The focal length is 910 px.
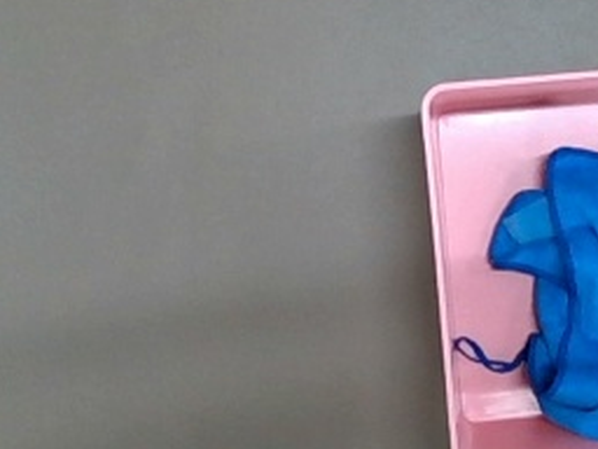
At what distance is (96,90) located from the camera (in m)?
0.634

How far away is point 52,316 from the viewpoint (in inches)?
25.73

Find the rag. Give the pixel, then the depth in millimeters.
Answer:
(592, 286), 570 millimeters

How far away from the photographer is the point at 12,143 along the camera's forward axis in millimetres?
645

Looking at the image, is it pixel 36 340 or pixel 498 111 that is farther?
pixel 36 340

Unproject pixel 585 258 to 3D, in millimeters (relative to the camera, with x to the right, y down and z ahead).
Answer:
(186, 22, 569)

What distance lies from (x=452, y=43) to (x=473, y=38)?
0.014 meters

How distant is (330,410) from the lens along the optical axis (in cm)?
63.4

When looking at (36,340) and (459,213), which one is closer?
(459,213)

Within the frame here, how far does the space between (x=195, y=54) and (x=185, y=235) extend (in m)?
0.121

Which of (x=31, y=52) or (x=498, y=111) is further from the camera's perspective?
(x=31, y=52)

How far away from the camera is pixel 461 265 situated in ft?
2.010

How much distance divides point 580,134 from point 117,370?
0.359 m

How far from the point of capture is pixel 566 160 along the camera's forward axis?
1.902 feet

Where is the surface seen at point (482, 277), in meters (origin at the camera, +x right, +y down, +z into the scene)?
(0.126, 0.036, 0.611)

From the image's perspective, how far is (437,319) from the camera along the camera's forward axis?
619mm

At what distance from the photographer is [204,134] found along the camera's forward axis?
62.7 cm

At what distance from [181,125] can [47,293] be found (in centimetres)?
15.1
